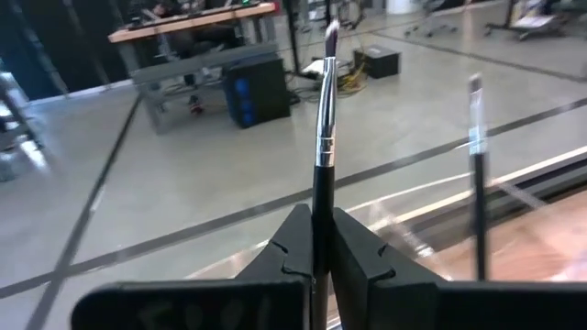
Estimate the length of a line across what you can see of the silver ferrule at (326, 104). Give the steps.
Actual size ≈ 3.2 cm
Edge pixels: (324, 166), (328, 57)
Size in the image = √((328 - 324)² + (166 - 57)²) = 109 px
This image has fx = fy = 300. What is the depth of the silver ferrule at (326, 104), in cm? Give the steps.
Distance from the camera = focal length · actual size / size in the image = 300 · 3.2 / 109 = 8.8 cm
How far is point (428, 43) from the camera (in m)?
3.659
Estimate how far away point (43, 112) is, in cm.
365.6
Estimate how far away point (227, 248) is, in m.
1.364
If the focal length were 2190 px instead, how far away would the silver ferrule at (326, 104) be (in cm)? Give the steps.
Distance from the camera = focal length · actual size / size in the image = 2190 · 3.2 / 109 = 64.3 cm
